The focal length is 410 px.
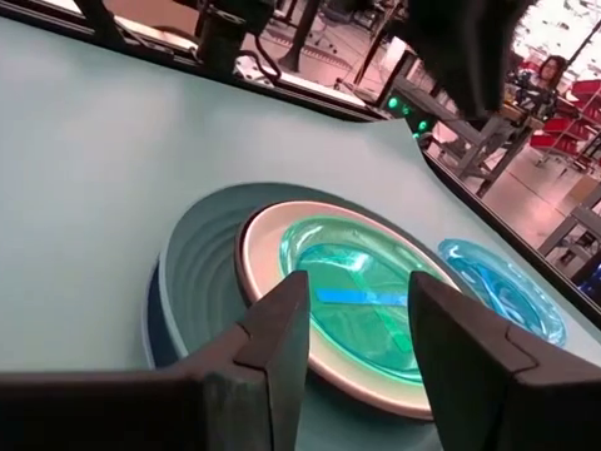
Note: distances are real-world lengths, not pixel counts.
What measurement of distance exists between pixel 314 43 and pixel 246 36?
15.368 feet

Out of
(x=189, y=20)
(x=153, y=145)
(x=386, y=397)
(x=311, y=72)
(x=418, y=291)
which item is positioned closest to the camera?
(x=418, y=291)

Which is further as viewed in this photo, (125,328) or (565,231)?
(565,231)

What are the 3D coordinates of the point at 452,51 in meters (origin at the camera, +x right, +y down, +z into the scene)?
(0.096, -0.109, 0.252)

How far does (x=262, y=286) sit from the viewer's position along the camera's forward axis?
0.776 ft

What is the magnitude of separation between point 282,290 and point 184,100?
438 mm

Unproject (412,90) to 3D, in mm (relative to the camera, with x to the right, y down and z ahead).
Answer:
(1084, -1297, 3882)

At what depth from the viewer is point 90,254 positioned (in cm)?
25.0

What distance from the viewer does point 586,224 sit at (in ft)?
8.295

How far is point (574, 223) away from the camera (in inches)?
102.32

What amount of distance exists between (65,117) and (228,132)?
0.525 ft

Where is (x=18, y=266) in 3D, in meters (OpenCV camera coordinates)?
(-0.149, 0.022, 0.224)

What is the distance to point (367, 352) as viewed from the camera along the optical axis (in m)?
0.241

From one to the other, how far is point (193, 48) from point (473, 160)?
347.7cm

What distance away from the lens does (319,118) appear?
647mm

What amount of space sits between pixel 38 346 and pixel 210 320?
77 mm

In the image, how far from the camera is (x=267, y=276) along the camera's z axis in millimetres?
246

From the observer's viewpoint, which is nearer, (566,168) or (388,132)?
(388,132)

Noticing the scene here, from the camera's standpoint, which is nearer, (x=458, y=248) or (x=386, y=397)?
(x=386, y=397)

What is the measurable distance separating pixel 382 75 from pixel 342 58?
0.572 metres

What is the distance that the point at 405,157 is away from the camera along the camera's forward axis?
686mm

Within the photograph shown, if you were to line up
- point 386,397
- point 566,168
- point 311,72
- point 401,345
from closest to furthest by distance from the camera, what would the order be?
point 386,397, point 401,345, point 566,168, point 311,72

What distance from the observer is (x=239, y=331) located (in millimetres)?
71
